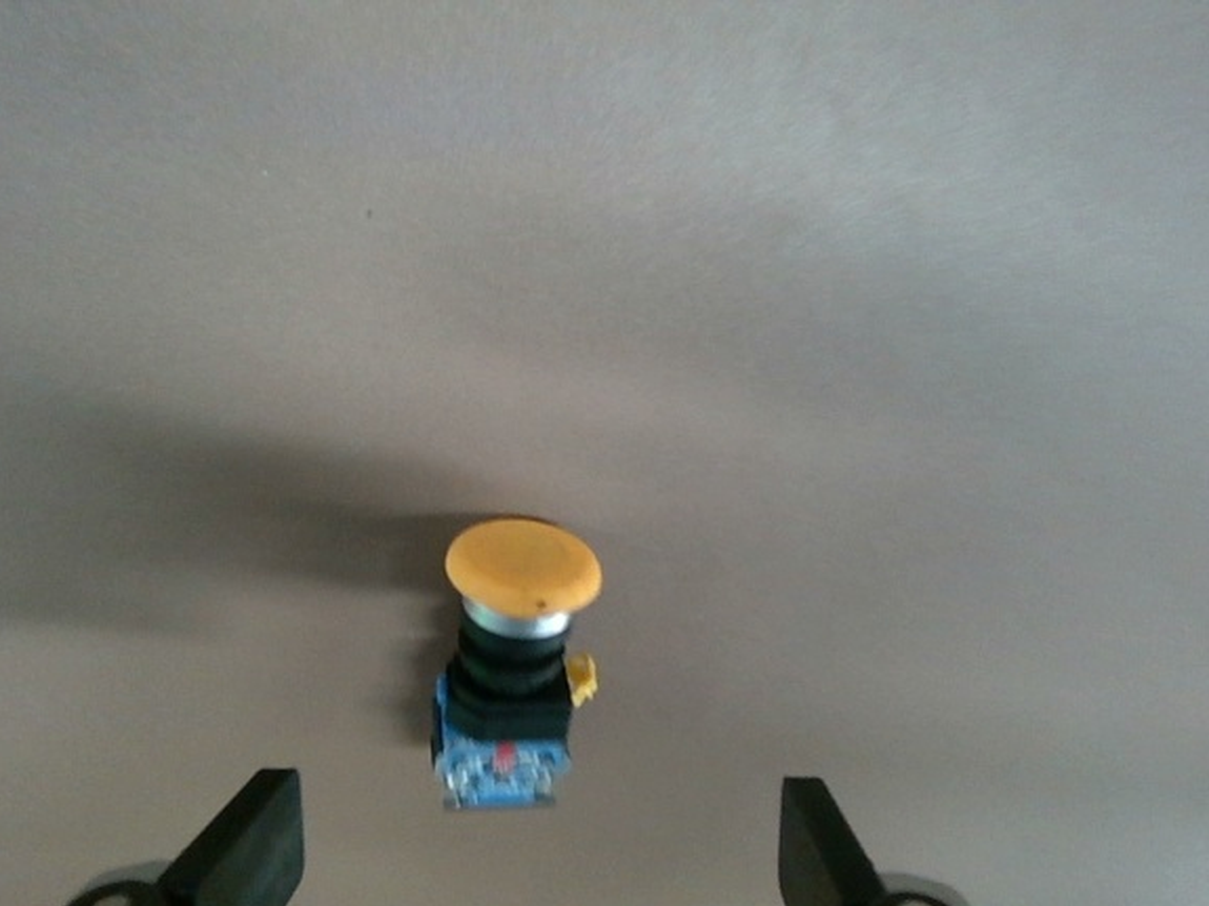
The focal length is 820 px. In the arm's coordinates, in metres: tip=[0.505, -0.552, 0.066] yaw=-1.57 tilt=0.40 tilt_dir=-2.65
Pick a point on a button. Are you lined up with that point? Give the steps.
Button: at (509, 667)
Where the gripper would land: (516, 689)
Error right in the image ≈ -0.001 m
Error up in the image ≈ 0.007 m
Image right, in the arm's axes = (cos(yaw), sin(yaw)) = (cos(-1.57), sin(-1.57)) = (0.001, -1.000)
Image up, in the arm's axes = (-sin(yaw), cos(yaw)) = (1.000, 0.001)
Move = error right × image right + error up × image up = -0.001 × (0.001, -1.000) + 0.007 × (1.000, 0.001) = (0.007, 0.001) m
New position = tip + move = (0.505, -0.552) + (0.007, 0.001) = (0.512, -0.551) m
Distance to move = √(0.007² + 0.001²) = 0.007 m
Lined up (within 0.02 m)? 0.007 < 0.02, so yes
